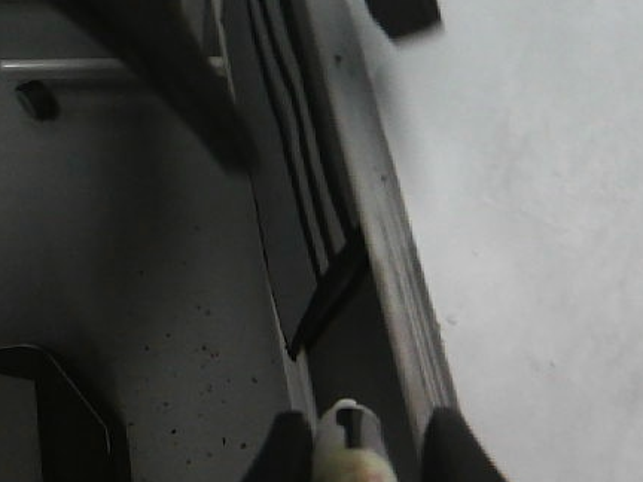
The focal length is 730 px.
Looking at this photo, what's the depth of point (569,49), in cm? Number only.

27.1

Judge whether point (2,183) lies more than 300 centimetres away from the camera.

No.

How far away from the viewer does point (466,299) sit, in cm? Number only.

27.5

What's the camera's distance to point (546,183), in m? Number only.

0.265

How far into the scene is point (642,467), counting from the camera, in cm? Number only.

22.7

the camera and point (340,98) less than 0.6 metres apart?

Yes.

